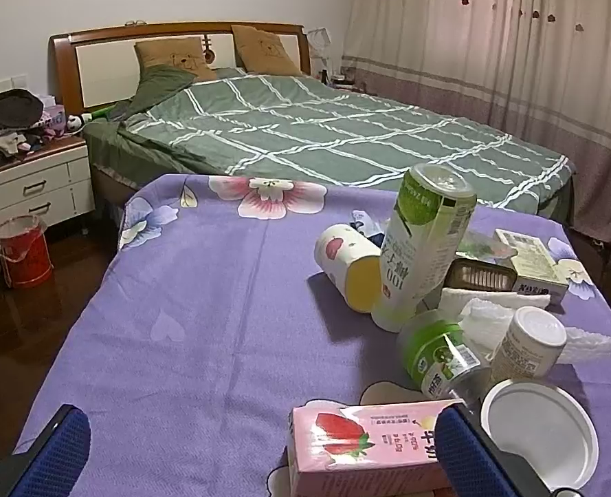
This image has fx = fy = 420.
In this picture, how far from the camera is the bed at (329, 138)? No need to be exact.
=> 1.7m
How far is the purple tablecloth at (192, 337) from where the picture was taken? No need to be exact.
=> 0.4m
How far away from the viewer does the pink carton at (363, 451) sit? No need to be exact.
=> 0.2m
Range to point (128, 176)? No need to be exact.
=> 1.6m
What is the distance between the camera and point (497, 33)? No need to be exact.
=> 2.7m
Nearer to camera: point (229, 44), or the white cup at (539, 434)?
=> the white cup at (539, 434)
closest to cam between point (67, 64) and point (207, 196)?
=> point (207, 196)
